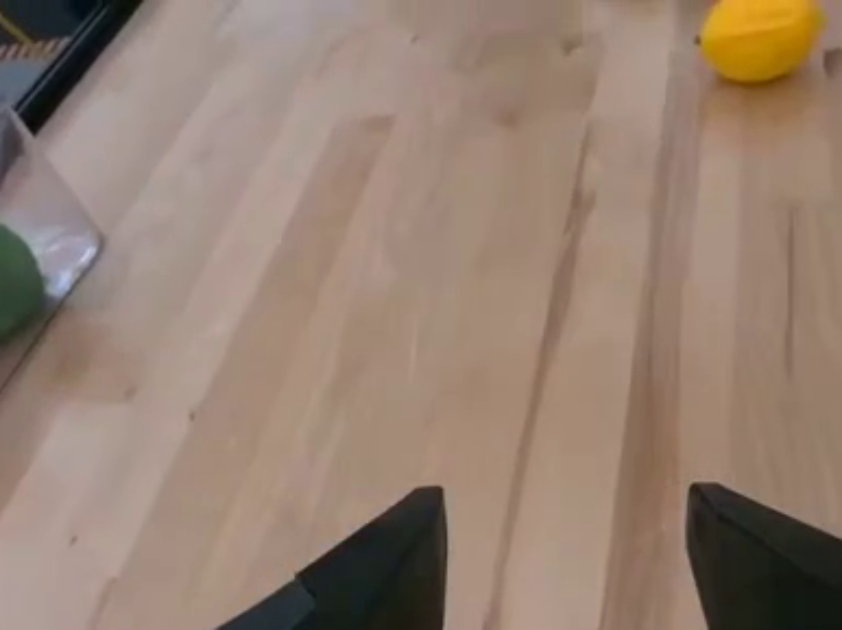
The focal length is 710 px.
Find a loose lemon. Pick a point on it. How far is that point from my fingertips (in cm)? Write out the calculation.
Where the fingertips would meet: pixel (562, 523), depth ~ 11.0 cm
Loose lemon: pixel (762, 38), depth ~ 40.8 cm
Forward = object depth - fingertip depth = 40.8 - 11.0 = 29.8 cm
Right of the fingertips ~ 14.4 cm
Down from the fingertips ~ -22.9 cm
Straight-line distance = sqrt(forward**2 + right**2 + down**2) = sqrt(29.8**2 + 14.4**2 + (-22.9)**2) = 40.2 cm
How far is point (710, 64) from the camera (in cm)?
43.3
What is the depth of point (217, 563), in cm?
33.8
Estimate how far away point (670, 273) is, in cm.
37.3
